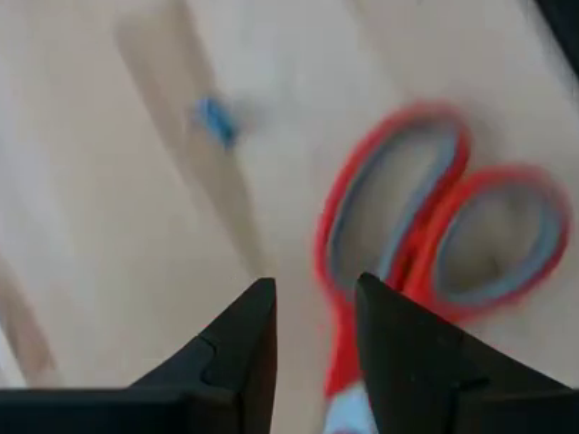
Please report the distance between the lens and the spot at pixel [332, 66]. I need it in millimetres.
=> around 164mm
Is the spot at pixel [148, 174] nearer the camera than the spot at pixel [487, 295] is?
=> no
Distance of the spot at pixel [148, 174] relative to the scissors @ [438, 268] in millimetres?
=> around 110mm
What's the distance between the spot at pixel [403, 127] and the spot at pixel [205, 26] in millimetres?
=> around 82mm
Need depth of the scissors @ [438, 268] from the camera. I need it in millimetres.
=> around 152mm
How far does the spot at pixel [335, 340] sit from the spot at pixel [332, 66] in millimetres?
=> around 97mm
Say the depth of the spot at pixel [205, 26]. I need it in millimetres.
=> around 171mm
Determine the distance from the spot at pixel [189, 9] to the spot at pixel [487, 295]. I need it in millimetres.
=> around 147mm
